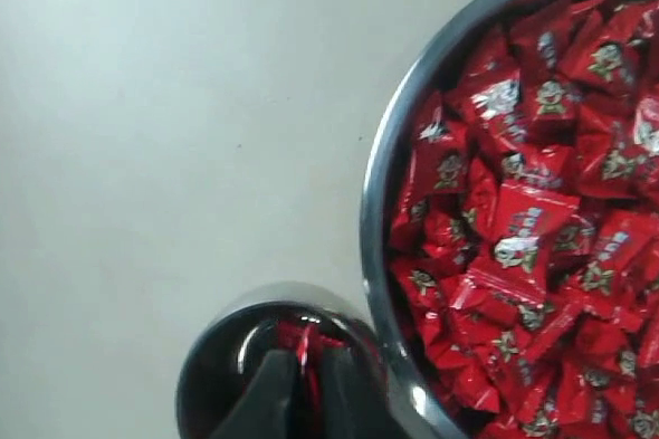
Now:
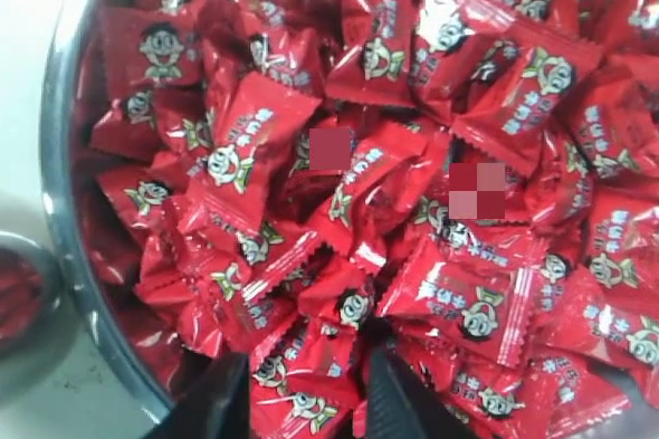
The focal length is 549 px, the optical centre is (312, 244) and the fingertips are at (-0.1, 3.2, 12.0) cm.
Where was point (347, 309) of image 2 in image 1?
[625, 362]
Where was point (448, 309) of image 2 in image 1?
out of view
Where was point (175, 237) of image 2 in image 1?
[449, 313]
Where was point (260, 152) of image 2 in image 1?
[541, 240]
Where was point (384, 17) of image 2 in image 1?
[618, 135]
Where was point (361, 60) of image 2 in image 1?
[601, 167]
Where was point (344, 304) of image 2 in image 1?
[622, 358]
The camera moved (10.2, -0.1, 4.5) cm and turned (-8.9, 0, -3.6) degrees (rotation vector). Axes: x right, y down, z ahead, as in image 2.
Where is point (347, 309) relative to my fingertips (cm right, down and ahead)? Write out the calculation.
Match in image 1: (625, 362)
Lens distortion: small
With the camera's turn undone = (625, 362) rotated by (8.9, 0, 3.6) degrees = (612, 294)
Shift in x = 612 - 347 = 265 px
Pixels from centre = 612 - 312 = 300 px
Depth = (focal length × move right - pixels from centre × move ahead) / shift = (549 × 10.2 - 300 × 4.5) / 265 = (5599.8 - 1350) / 265 = 4249.8 / 265 = 16.0 cm
Right of the camera = (x - centre x) × depth / focal length = (347 - 312) × 16.0 / 549 = 1.0 cm
Down from the camera = (y - centre y) × depth / focal length = (309 - 244) × 16.0 / 549 = 1.9 cm
From the fingertips = (right, down, depth) - fingertips = (1.0, 1.9, 16.0) - (-0.1, 3.2, 12.0) = (1.1, -1.3, 4.0) cm
Between the fingers? no
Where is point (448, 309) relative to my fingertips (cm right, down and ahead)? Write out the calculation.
Match in image 1: out of view, so can't triangulate
Depth by eye ≈ 16.3 cm
Right of the camera = (x - centre x) × depth / focal length = (448 - 312) × 16.3 / 549 = 4.0 cm
Down from the camera = (y - centre y) × depth / focal length = (309 - 244) × 16.3 / 549 = 1.9 cm
From the fingertips = (right, down, depth) - fingertips = (4.0, 1.9, 16.3) - (-0.1, 3.2, 12.0) = (4.1, -1.3, 4.3) cm
Between the fingers? no
